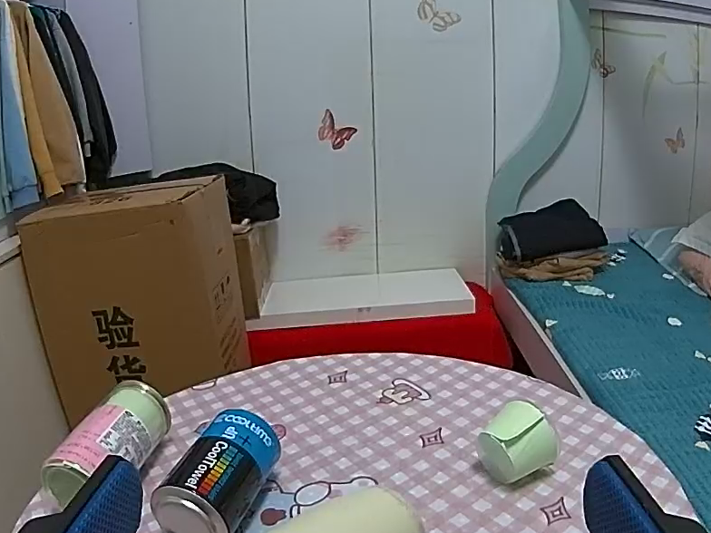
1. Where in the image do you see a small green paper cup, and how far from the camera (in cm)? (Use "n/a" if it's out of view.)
x=517, y=440, 41.0 cm
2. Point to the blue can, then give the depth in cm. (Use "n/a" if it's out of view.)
x=218, y=481, 37.4 cm
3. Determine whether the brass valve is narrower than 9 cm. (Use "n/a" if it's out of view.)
n/a
